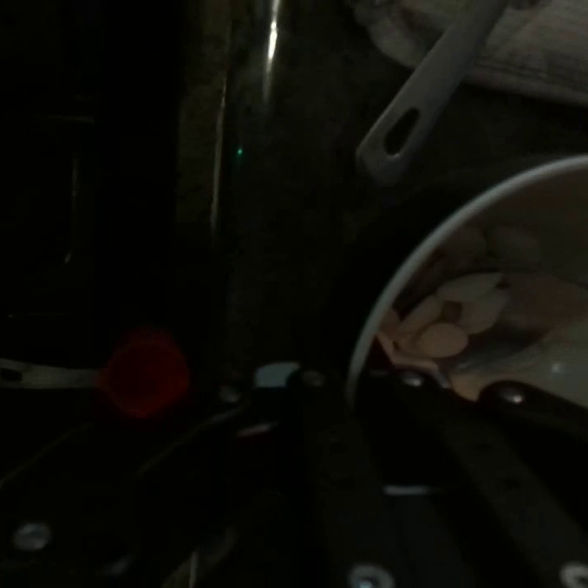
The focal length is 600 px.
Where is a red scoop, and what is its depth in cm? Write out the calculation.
Position in the image: (146, 377)
Endpoints: (110, 404), (178, 347)
Apparent size = sqrt((178 - 110)^2 + (404 - 347)^2) = 89 px
Real size ≈ 5.6 cm
Depth = focal length * real size / apparent size = 600 * 5.6 / 89 = 37.8 cm
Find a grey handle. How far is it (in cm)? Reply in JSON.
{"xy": [428, 99], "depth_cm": 22.7}
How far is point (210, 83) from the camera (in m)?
0.34
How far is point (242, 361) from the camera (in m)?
0.25
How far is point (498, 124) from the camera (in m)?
0.26
